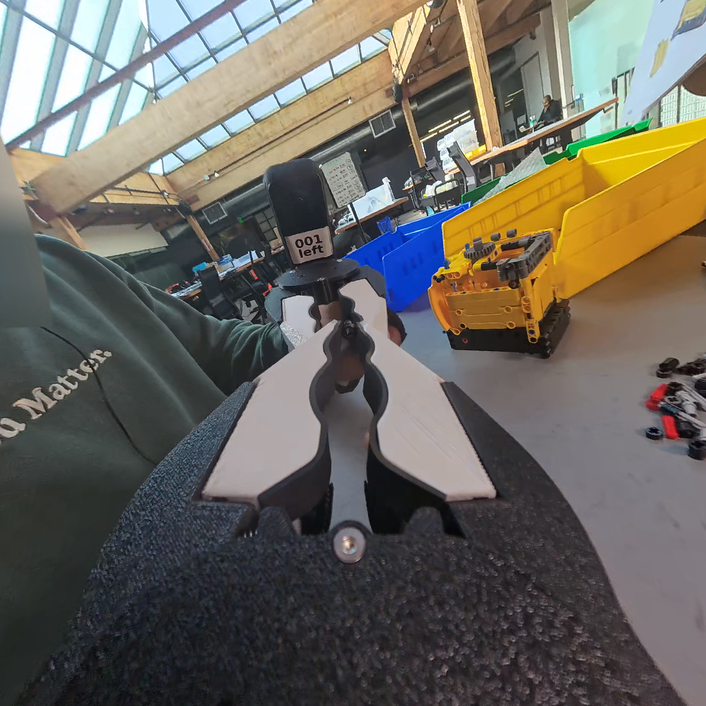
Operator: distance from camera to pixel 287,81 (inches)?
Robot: ~159.4 inches
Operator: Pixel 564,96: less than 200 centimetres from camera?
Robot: no
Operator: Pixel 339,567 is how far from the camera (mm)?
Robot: ~49 millimetres
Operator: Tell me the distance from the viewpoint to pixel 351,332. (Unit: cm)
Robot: ~14.2 centimetres
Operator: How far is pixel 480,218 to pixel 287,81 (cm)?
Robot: ~511.1 centimetres
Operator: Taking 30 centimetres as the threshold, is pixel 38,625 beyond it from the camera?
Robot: no
